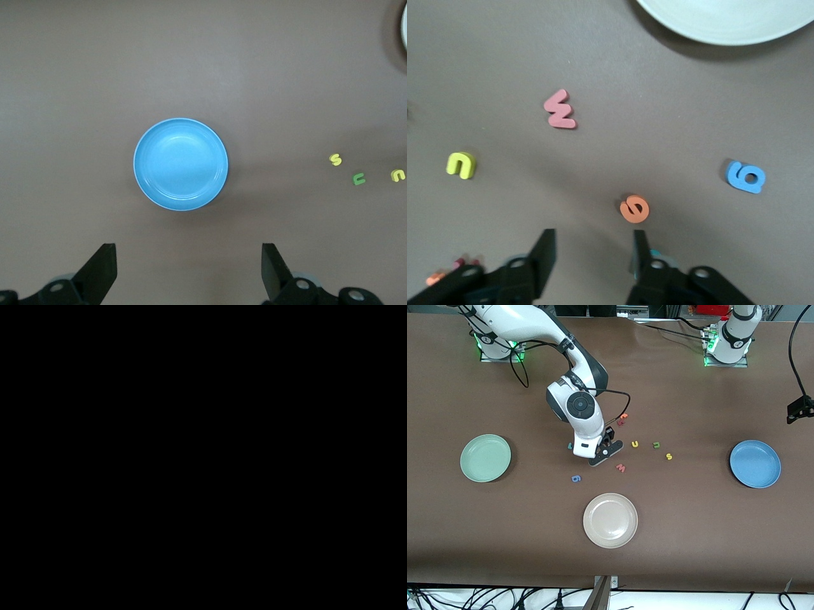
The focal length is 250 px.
In this wrist-cam shot, is the blue plate seen at (180, 163) on the left or the right side of the fingers? left
From the gripper's perspective, how far above or below its aim is the blue plate seen at (180, 163)? up by 1.2 centimeters
Along the line the hand is pointing, how far ahead of the fingertips does the blue plate seen at (180, 163) lie? ~37.1 centimeters
